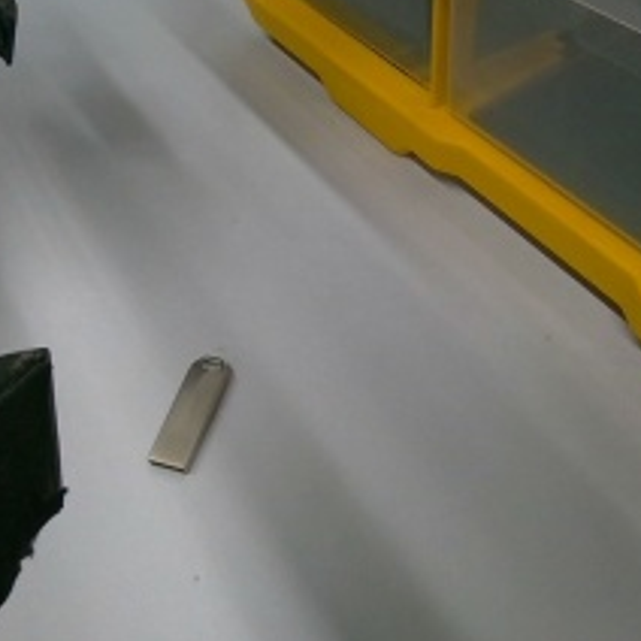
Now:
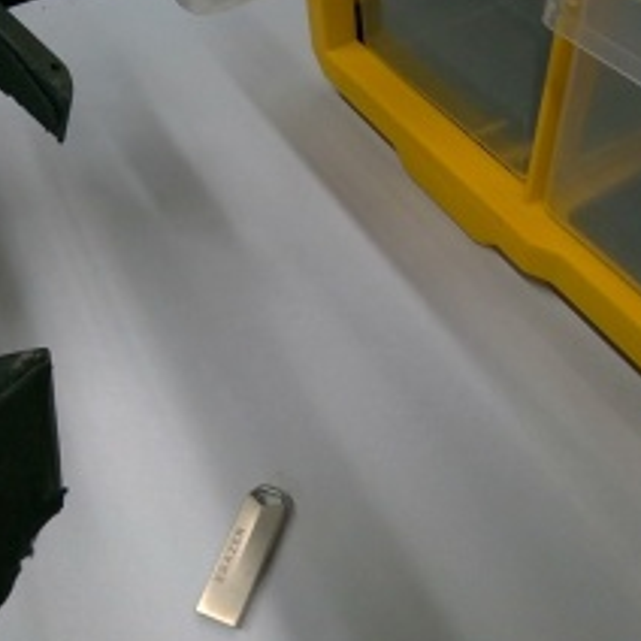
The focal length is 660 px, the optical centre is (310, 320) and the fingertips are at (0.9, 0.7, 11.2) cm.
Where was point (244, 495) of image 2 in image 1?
[188, 366]
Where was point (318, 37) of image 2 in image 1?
out of view
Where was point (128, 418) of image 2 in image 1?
[82, 316]
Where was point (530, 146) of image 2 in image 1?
[433, 56]
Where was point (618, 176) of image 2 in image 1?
[513, 81]
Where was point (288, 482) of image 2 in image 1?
[229, 354]
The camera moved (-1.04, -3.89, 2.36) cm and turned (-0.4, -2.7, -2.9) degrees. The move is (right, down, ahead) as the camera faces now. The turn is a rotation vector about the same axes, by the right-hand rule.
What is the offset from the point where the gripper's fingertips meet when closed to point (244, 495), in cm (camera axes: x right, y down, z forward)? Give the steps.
Match in image 1: (188, 366)
Lens distortion: small
Without the rotation = (188, 366) rotated by (0.4, 2.7, 2.9) degrees = (218, 356)
Shift in y = 356 - 495 = -139 px
Pixels from centre = 356 - 320 = 36 px
Depth = (focal length · move down - pixels from centre · move ahead) / shift = (660 · (-3.89) - 36 · 2.36) / (-139) = (-2567.4 - 84.96) / (-139) = -2652.36 / (-139) = 19.1 cm
Right of the camera = (x - centre x) · depth / focal length = (244 - 310) · 19.1 / 660 = -1.9 cm
Down from the camera = (y - centre y) · depth / focal length = (495 - 320) · 19.1 / 660 = 5.1 cm
From the fingertips = (right, down, depth) - fingertips = (-1.9, 5.1, 19.1) - (0.9, 0.7, 11.2) = (-2.8, 4.4, 7.9) cm
If I closed now, would that point be between the fingertips? no
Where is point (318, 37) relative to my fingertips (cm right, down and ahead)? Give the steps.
Match in image 1: out of view, so can't triangulate
Estimated depth ≈ 29.0 cm
Right of the camera = (x - centre x) · depth / focal length = (318 - 310) · 29.0 / 660 = 0.4 cm
Down from the camera = (y - centre y) · depth / focal length = (37 - 320) · 29.0 / 660 = -12.4 cm
From the fingertips = (right, down, depth) - fingertips = (0.4, -12.4, 29.0) - (0.9, 0.7, 11.2) = (-0.5, -13.1, 17.8) cm
If I closed now, would that point be between the fingertips? no
